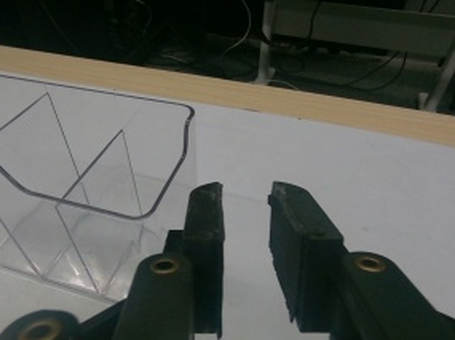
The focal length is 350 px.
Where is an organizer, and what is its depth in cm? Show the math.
Position in the image: (32, 152)
Edge pixels: (19, 272), (50, 83)
Size in the image = sqrt((50 - 19)^2 + (272 - 83)^2) = 192 px
Real size: about 11.6 cm
Depth = focal length * real size / size in the image = 350 * 11.6 / 192 = 21.1 cm
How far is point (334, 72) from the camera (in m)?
1.73
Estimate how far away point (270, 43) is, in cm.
151.3
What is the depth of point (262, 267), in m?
0.22
